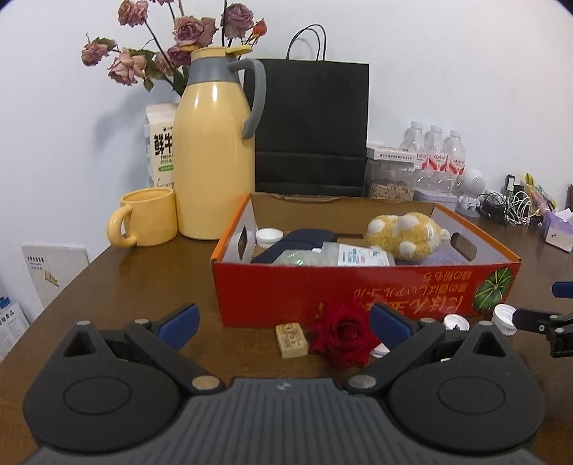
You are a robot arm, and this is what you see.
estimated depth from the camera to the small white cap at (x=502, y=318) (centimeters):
20.8
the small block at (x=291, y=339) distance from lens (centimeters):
21.1
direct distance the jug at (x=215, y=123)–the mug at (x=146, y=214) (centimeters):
17.3
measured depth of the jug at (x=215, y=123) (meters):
0.357
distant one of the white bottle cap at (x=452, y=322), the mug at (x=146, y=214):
mug
